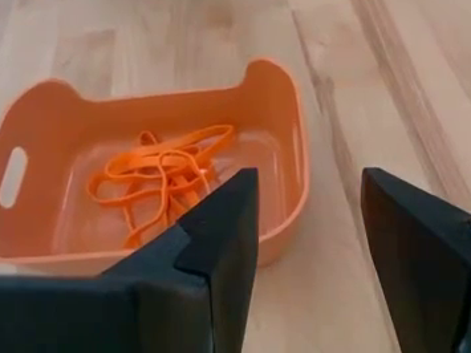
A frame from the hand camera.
The orange basket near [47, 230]: still ahead of the fingertips after they advance 20 cm in the direction they face? True or false?
false

Sideways distance, fingertips to the orange basket, in cm? Number only. Positive means right.
-13.3

Up or down relative to the camera picture to get the arm pointing at the orange basket?
down

